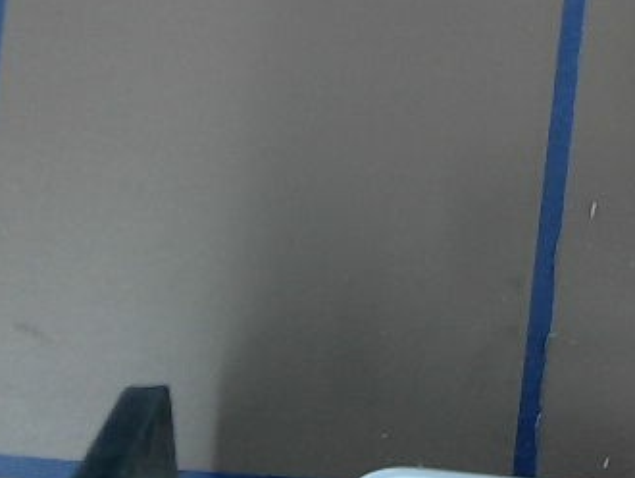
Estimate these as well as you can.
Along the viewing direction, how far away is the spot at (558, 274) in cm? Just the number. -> 37.6
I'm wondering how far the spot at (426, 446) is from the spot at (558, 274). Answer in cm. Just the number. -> 9.0
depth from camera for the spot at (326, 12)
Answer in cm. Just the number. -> 37.4
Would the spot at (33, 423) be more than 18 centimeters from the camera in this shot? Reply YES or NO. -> YES
